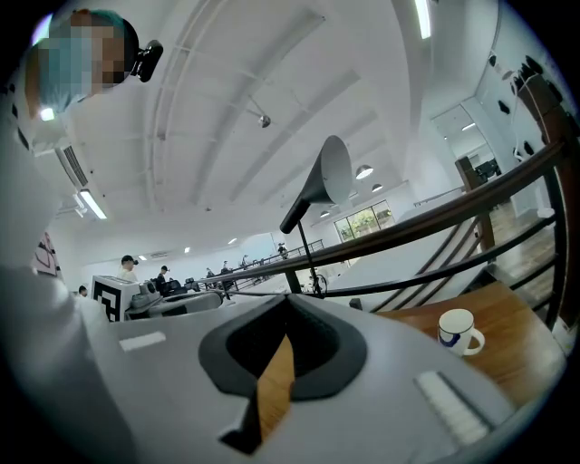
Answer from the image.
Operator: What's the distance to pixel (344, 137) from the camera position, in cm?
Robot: 385.1 cm
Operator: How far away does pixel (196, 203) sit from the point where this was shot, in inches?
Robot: 192.7 in
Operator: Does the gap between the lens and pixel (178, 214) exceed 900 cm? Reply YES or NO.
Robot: NO
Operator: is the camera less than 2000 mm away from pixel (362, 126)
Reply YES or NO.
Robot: NO
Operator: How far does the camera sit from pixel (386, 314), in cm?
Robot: 47.3 cm
